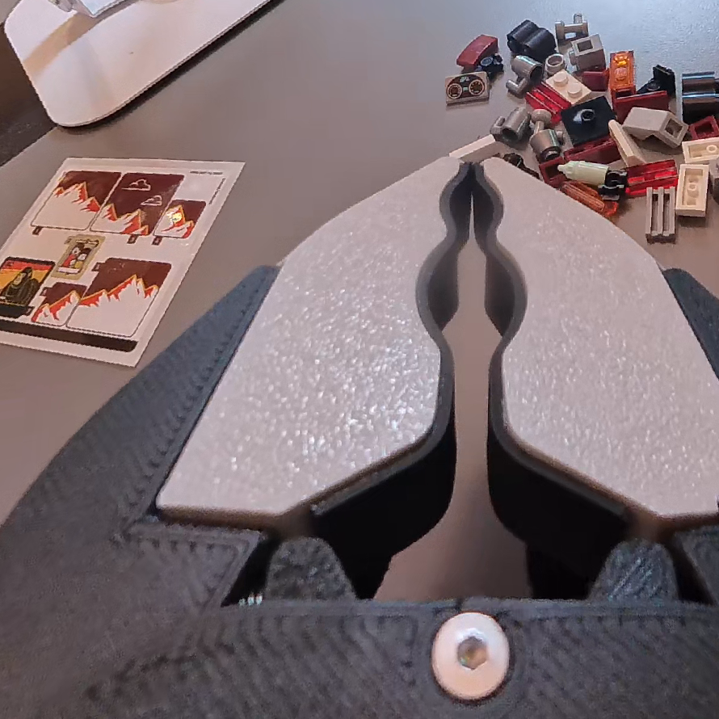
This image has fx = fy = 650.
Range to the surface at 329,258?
9.9 centimeters
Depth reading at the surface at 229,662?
5.8 centimeters
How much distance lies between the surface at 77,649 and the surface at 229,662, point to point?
1.5 centimeters
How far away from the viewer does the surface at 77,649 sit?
6.5 centimeters
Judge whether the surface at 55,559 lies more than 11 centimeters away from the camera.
No
